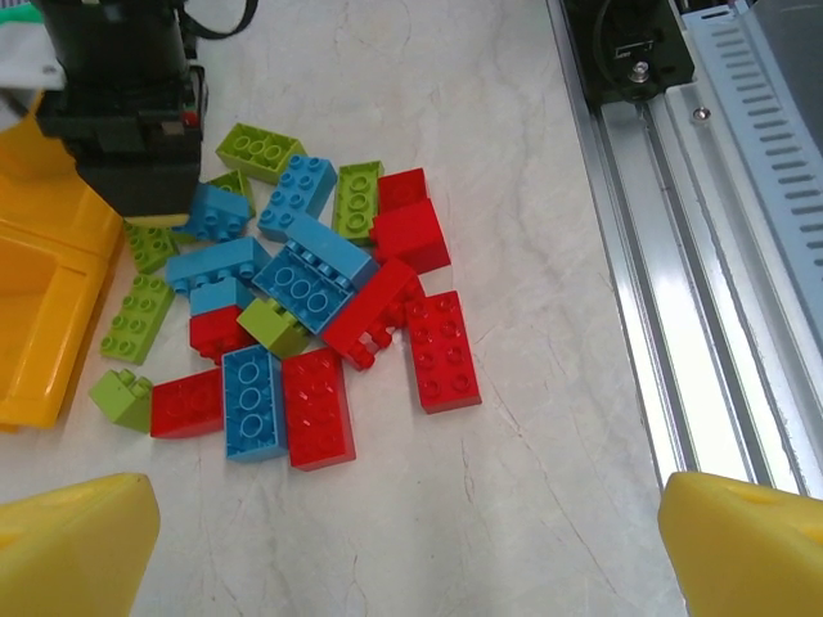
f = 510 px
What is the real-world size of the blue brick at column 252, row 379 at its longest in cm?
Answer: Roughly 6.6 cm
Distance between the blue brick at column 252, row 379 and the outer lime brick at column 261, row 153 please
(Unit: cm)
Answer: Roughly 18.0 cm
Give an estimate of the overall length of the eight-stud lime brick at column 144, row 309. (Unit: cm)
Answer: Roughly 6.2 cm
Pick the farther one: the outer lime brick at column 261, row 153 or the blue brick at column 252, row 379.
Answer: The outer lime brick
